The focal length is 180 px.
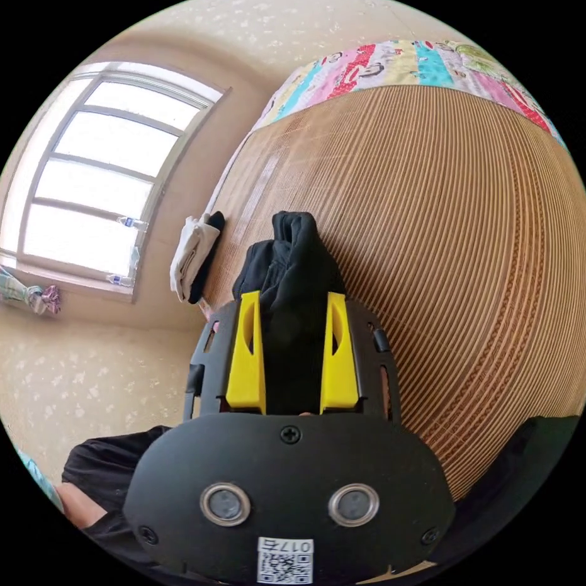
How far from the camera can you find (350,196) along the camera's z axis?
0.322 metres

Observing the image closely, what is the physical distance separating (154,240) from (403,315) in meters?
1.681

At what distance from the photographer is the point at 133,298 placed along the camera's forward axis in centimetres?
118.9

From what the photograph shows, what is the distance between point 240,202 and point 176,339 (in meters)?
1.502

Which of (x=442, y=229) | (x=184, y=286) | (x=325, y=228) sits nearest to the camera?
(x=442, y=229)

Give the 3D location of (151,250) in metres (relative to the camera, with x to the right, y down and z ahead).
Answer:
(-1.186, -0.370, 1.178)

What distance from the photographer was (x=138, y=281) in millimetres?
1185

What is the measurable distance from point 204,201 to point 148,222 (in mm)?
507

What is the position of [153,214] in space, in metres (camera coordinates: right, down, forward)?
(-1.119, -0.641, 1.085)

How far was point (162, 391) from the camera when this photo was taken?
2.982 ft

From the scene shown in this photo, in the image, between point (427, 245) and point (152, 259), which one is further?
point (152, 259)

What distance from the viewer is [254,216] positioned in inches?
21.51

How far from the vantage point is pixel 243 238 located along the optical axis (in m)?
0.568

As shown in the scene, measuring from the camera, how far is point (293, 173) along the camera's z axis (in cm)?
45.7

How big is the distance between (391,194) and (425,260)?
5.45 inches

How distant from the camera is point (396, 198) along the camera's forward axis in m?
0.259

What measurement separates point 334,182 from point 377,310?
0.296 m

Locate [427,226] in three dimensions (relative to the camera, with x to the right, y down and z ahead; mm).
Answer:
(211, -106, 219)

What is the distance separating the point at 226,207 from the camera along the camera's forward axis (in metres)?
0.732

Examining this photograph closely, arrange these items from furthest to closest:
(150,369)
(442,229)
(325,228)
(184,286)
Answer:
1. (150,369)
2. (184,286)
3. (325,228)
4. (442,229)

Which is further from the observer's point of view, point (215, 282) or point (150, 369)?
point (150, 369)

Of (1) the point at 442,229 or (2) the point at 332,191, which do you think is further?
(2) the point at 332,191

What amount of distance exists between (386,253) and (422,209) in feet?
0.328
